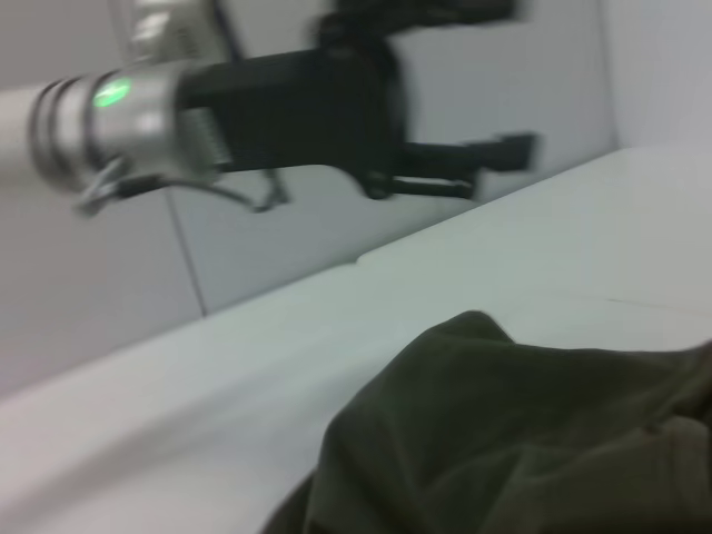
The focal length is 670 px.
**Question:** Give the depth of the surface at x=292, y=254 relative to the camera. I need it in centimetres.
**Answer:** 89.1

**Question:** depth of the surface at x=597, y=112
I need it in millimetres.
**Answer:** 1189

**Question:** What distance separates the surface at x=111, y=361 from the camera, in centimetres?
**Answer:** 77.5

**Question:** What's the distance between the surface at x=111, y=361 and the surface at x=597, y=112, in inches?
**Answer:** 35.3

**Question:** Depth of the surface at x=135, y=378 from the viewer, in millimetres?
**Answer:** 708

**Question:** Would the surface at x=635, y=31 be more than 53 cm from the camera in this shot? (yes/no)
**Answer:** Yes

